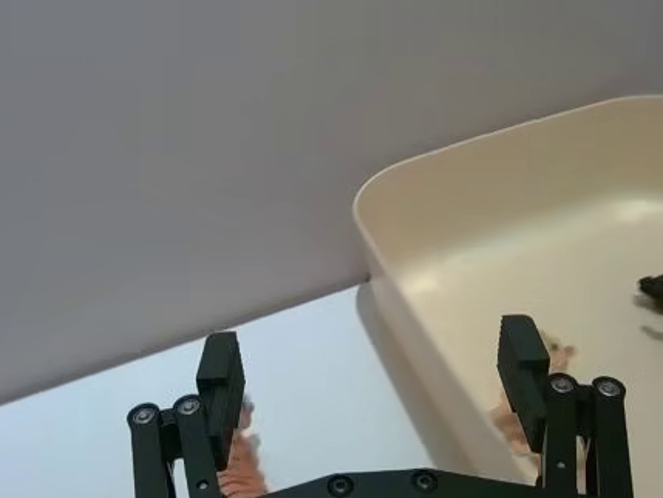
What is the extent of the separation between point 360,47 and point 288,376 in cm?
18.2

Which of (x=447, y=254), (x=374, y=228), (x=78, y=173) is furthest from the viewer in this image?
(x=447, y=254)

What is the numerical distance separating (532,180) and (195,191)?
20.7 cm

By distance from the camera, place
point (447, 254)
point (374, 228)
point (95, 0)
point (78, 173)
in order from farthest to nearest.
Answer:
point (447, 254) > point (374, 228) > point (78, 173) > point (95, 0)

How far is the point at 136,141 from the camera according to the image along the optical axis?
30.5cm

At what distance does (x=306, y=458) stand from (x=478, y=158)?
0.20 meters

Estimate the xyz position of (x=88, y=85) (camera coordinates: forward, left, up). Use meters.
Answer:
(0.283, 0.114, 0.077)

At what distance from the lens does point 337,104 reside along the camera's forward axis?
33.2 cm

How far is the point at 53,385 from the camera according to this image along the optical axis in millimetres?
366

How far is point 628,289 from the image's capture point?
352 mm

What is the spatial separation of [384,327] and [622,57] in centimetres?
22.9

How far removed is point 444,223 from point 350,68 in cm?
11.2

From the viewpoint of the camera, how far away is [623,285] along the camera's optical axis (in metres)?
0.35

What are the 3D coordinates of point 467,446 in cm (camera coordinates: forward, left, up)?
(25.6, -5.7, -8.3)

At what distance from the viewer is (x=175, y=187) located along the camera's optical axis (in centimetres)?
32.7

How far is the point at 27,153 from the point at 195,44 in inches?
3.80

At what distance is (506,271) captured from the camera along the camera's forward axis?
37.1cm

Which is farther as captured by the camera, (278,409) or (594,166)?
(594,166)

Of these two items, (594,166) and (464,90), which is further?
(594,166)

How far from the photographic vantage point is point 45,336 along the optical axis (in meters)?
0.35

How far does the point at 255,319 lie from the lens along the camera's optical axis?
0.39 m

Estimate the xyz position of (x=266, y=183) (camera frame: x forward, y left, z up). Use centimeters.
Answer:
(34.4, 3.7, 3.7)

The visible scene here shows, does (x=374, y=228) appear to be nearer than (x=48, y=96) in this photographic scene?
No
